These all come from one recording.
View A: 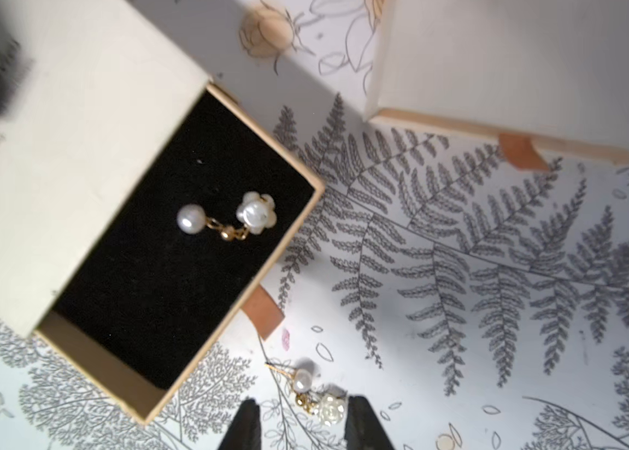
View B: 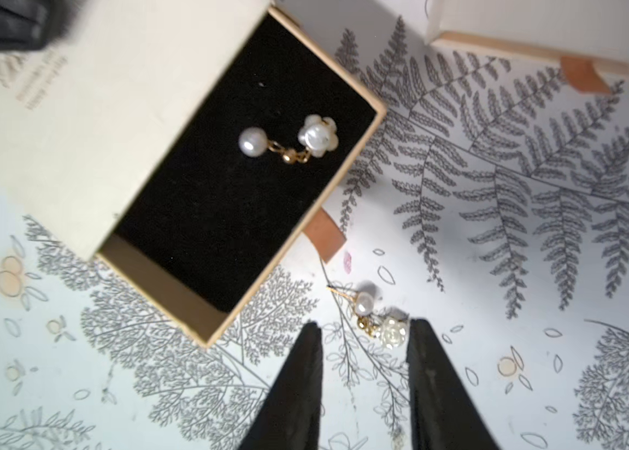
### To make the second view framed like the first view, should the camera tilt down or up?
up

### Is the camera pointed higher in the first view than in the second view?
yes

